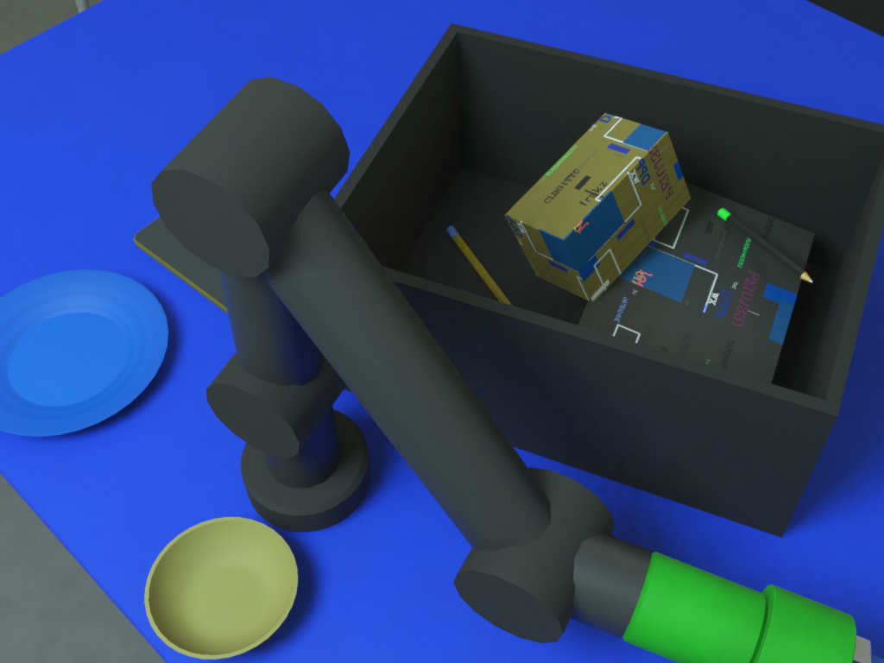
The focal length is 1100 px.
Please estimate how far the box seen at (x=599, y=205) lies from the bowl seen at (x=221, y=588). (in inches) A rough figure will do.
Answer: about 16 in
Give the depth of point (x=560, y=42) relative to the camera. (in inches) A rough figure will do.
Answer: about 49 in
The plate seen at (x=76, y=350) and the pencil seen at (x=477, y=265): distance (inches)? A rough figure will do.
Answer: about 15 in
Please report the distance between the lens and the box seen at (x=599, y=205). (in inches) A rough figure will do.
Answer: about 33 in
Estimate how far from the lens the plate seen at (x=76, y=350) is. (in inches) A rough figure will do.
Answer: about 39 in
